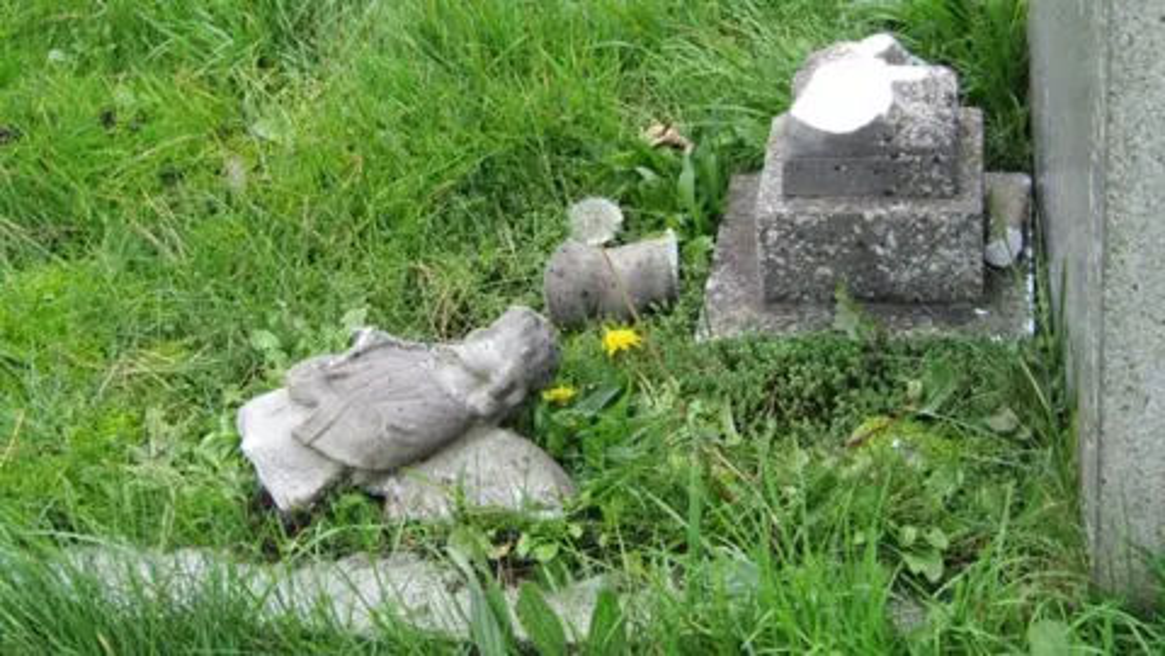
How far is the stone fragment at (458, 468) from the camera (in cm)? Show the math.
Edges: (366, 488), (564, 470)
Actual size ≈ 32.7 cm
Size in pixels = √((564 - 366)² + (488 - 470)²) = 199 px
Focal length ≈ 2190 px
Distance = focal length · actual size / size in pixels = 2190 · 32.7 / 199 = 359.9 cm
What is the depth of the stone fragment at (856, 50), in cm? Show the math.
Edges: (791, 95), (926, 62)
Actual size ≈ 26.6 cm
Size in pixels = √((926 - 791)² + (95 - 62)²) = 139 px
Distance = focal length · actual size / size in pixels = 2190 · 26.6 / 139 = 419.1 cm
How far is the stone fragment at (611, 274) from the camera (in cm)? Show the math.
Edges: (542, 284), (679, 276)
Actual size ≈ 25.4 cm
Size in pixels = √((679 - 542)² + (284 - 276)²) = 137 px
Distance = focal length · actual size / size in pixels = 2190 · 25.4 / 137 = 406.0 cm
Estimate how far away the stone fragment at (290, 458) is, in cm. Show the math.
Edges: (247, 400), (313, 505)
Actual size ≈ 20.5 cm
Size in pixels = √((313 - 247)² + (505 - 400)²) = 124 px
Distance = focal length · actual size / size in pixels = 2190 · 20.5 / 124 = 362.1 cm
